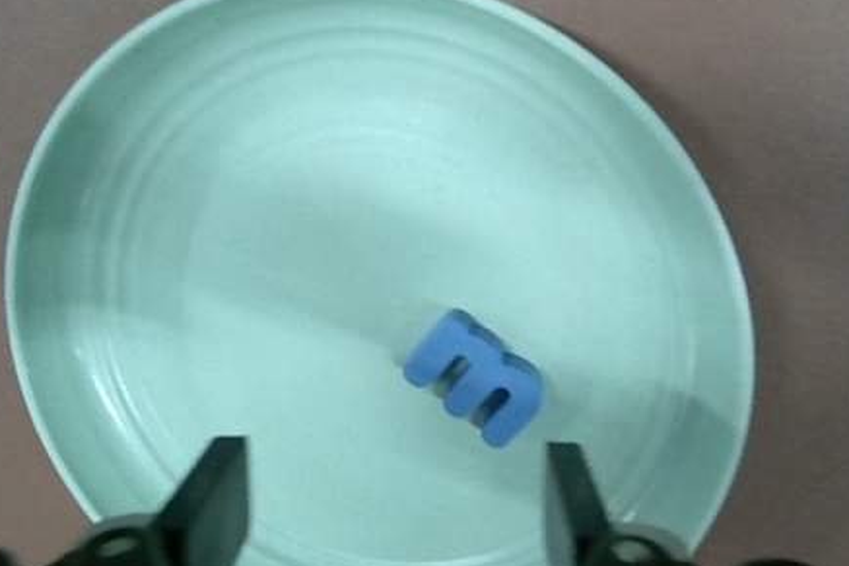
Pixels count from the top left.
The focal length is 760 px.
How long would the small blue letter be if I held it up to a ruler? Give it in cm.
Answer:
It comes to about 3.7 centimeters.
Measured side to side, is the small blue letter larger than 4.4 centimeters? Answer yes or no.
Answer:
no
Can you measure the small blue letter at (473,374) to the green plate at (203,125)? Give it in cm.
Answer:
Roughly 10.1 centimeters in a straight line.
